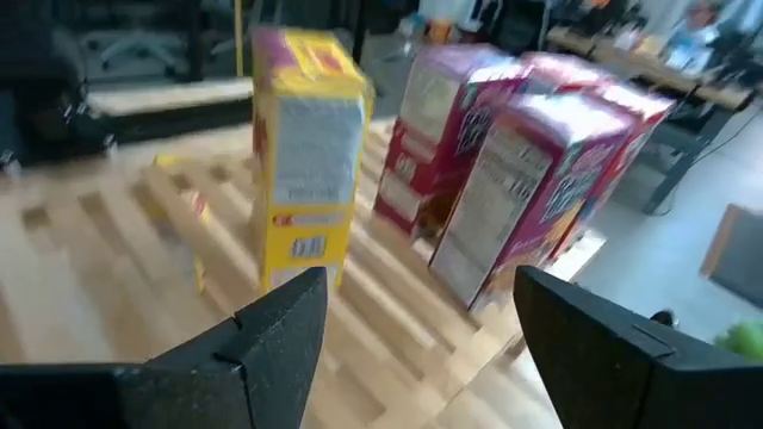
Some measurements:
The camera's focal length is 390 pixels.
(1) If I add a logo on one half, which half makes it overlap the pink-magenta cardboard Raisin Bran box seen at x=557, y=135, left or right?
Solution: Right.
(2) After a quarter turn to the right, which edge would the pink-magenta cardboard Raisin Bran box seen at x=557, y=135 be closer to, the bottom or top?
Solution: Bottom.
